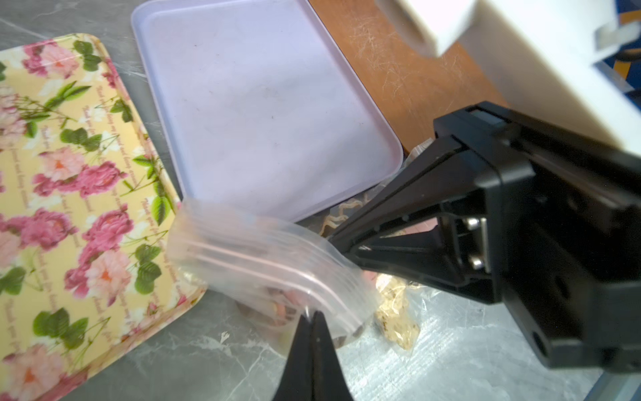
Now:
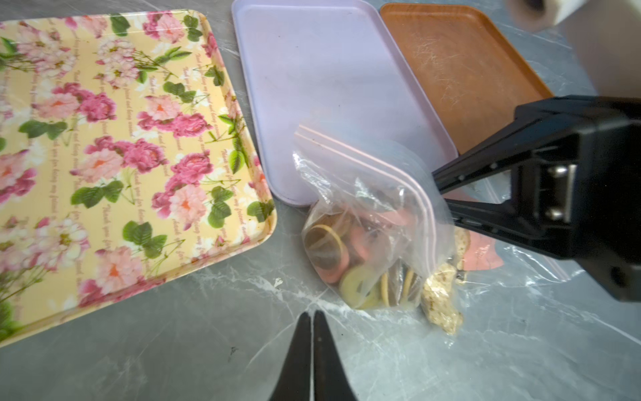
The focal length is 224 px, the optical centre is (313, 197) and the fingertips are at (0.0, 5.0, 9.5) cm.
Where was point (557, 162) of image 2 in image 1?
[467, 216]
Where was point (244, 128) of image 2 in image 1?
[162, 170]
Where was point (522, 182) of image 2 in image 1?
[442, 221]
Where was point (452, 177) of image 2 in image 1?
[366, 230]
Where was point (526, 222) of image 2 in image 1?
[452, 265]
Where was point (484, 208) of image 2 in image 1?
[411, 244]
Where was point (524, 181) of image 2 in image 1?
[443, 222]
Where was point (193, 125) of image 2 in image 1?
[103, 178]
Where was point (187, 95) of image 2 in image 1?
[92, 141]
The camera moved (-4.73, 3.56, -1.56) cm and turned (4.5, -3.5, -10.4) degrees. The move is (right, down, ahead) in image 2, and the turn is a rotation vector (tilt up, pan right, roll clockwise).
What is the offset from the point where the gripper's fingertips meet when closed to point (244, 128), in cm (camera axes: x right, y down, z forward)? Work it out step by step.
Same point in image 1: (162, 170)
Lens distortion: small
With the camera's turn undone = (162, 170) rotated by (-4.5, 3.5, 10.4) degrees = (188, 164)
Disparity in x = 188 - 244 = -56 px
Pixels from centre = 188 - 313 = -125 px
Depth = (focal length * move right - pixels from centre * move ahead) / disparity = (224 * (-4.73) - (-125) * (-1.56)) / (-56) = (-1059.52 - 195) / (-56) = -1254.52 / (-56) = 22.4 cm
Right of the camera: about -6.9 cm
Down from the camera: about -6.5 cm
Offset = (right, down, depth) - fingertips = (-6.9, -6.5, 22.4) - (0.0, 5.0, 9.5) = (-6.9, -11.5, 12.9) cm
If I closed now, would that point be between the fingertips? no
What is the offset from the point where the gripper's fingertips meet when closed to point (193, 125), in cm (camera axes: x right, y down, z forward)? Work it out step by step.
Same point in image 1: (103, 178)
Lens distortion: small
With the camera's turn undone = (103, 178) rotated by (-4.5, 3.5, 10.4) degrees = (134, 162)
Disparity in x = 134 - 193 = -59 px
Pixels from centre = 134 - 313 = -179 px
Depth = (focal length * move right - pixels from centre * move ahead) / disparity = (224 * (-4.73) - (-179) * (-1.56)) / (-59) = (-1059.52 - 279.24) / (-59) = -1338.76 / (-59) = 22.7 cm
Right of the camera: about -12.1 cm
Down from the camera: about -6.7 cm
Offset = (right, down, depth) - fingertips = (-12.1, -6.7, 22.7) - (0.0, 5.0, 9.5) = (-12.1, -11.7, 13.2) cm
If I closed now, would that point be between the fingertips? no
